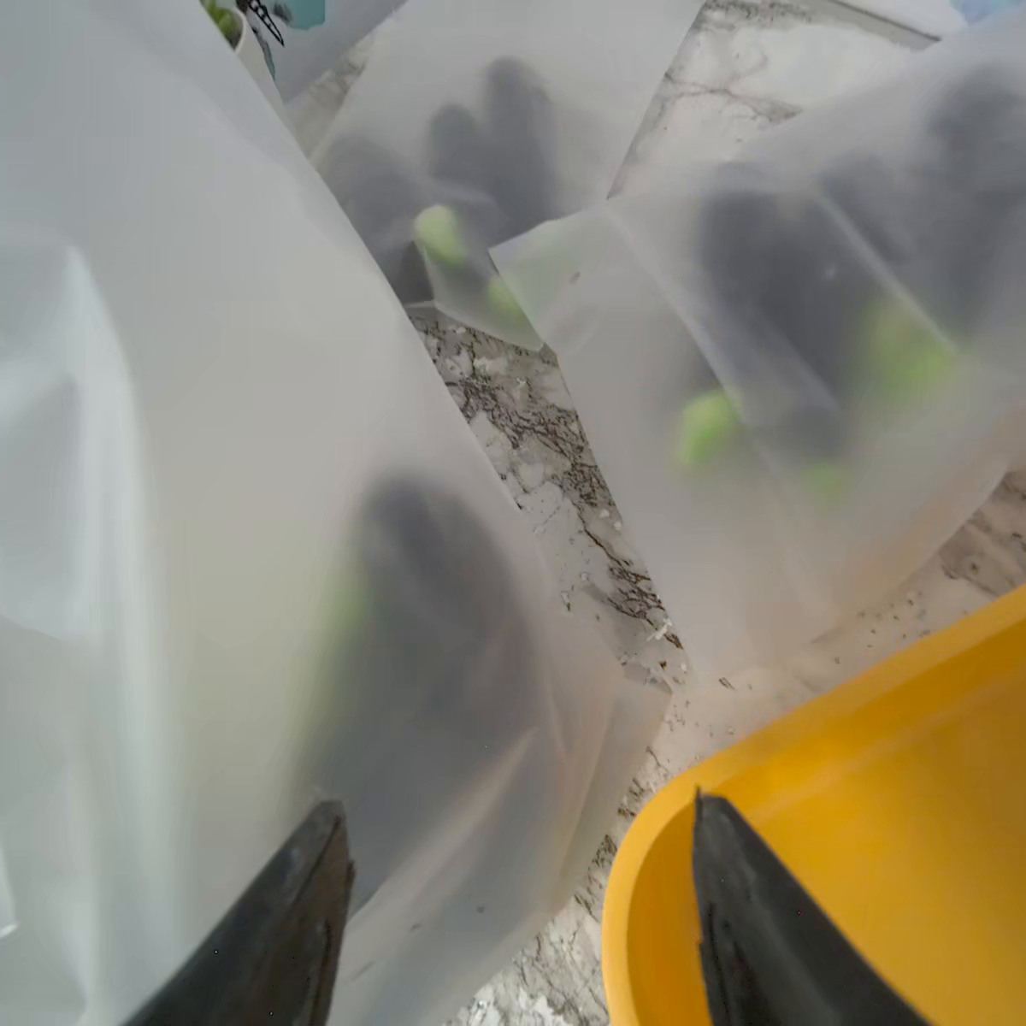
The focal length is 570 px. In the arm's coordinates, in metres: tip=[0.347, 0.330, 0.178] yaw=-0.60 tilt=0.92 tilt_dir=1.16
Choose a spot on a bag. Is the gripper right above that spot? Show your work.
Bag: pixel (998, 265)
Spot straight below the gripper: (600, 812)
Gap right in the picture: about 0.175 m
Gap up in the picture: about 0.187 m
Picture right, in the arm's axes = (cos(yaw), sin(yaw)) = (cos(-0.60), sin(-0.60)) = (0.825, -0.565)
Picture up, in the arm's axes = (-sin(yaw), cos(yaw)) = (0.565, 0.825)
Move = gap right * picture right + gap up * picture up = 0.175 * (0.825, -0.565) + 0.187 * (0.565, 0.825) = (0.250, 0.055) m
Goal = tip + move = (0.347, 0.330) + (0.250, 0.055) = (0.597, 0.385) m
Distance to move = sqrt(0.250^2 + 0.055^2) = 0.256 m
Lined up (within 0.02 m)? 0.256 >= 0.02, so no
